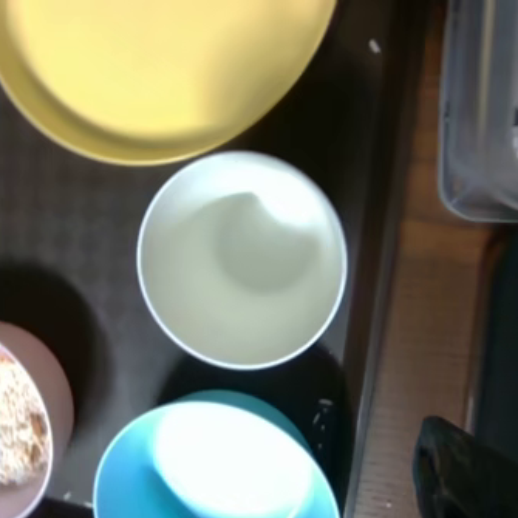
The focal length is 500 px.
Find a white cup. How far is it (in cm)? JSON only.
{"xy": [241, 248], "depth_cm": 26.1}
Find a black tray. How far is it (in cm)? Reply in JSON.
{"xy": [42, 277], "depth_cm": 29.2}
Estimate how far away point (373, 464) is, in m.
0.261
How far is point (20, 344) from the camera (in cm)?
26.8
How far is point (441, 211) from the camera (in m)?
0.237
